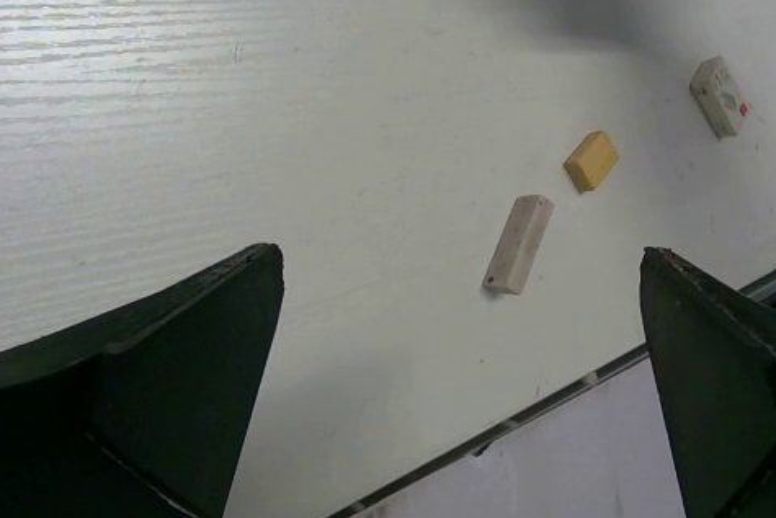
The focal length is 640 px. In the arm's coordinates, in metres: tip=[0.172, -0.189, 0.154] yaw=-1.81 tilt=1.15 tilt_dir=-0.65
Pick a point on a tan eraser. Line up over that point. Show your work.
Tan eraser: at (590, 160)
Going straight down, the gripper lands at: (231, 256)
Gap right in the image: about 0.202 m
Gap up in the image: about 0.057 m
Image right, in the arm's axes = (cos(yaw), sin(yaw)) = (cos(-1.81), sin(-1.81)) = (-0.237, -0.972)
Image up, in the arm's axes = (-sin(yaw), cos(yaw)) = (0.972, -0.237)
Move = gap right * image right + gap up * image up = 0.202 * (-0.237, -0.972) + 0.057 * (0.972, -0.237) = (0.008, -0.210) m
Target = tip + move = (0.172, -0.189) + (0.008, -0.210) = (0.180, -0.399) m
Length of the move = sqrt(0.008^2 + (-0.210)^2) = 0.210 m
Lined up before the move (within 0.02 m)? 0.210 >= 0.02, so no
